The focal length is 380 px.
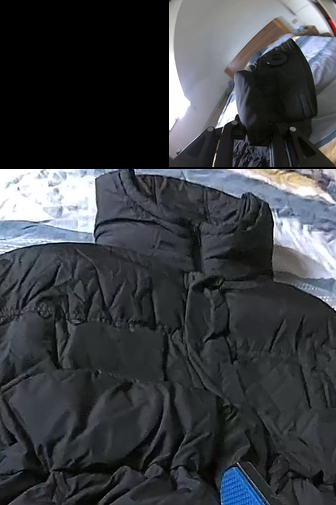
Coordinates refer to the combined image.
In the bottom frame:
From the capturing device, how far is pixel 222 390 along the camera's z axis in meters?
0.388

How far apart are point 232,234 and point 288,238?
0.369m

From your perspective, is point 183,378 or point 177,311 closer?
point 183,378

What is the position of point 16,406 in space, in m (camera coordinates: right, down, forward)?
(-0.116, 0.054, 0.276)

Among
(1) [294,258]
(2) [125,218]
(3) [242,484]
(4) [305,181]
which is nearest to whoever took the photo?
(3) [242,484]

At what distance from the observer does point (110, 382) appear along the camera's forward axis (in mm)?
322

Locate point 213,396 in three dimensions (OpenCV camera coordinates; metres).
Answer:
(0.043, 0.054, 0.347)

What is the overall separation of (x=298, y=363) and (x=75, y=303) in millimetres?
273

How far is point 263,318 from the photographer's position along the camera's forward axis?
0.479 metres

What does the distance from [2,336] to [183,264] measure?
276mm

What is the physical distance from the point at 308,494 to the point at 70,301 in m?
0.304

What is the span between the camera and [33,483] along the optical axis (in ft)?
0.785

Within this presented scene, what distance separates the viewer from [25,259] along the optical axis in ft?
1.377

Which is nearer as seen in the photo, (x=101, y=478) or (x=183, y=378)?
(x=101, y=478)

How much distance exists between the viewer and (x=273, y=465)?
0.326 meters

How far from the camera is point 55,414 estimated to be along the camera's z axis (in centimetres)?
27.3

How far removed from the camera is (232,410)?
35.8 cm

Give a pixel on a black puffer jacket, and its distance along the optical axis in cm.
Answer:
[115, 365], 35.5 cm
